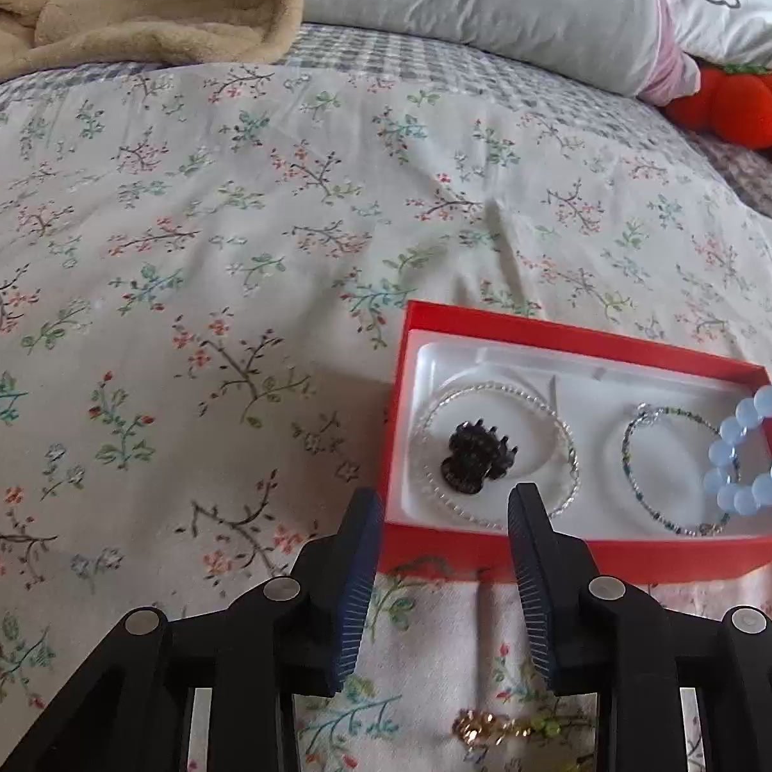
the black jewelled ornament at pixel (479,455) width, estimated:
2 cm
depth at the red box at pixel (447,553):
14 cm
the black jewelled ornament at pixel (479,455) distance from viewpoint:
16 cm
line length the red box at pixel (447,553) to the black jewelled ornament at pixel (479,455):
3 cm
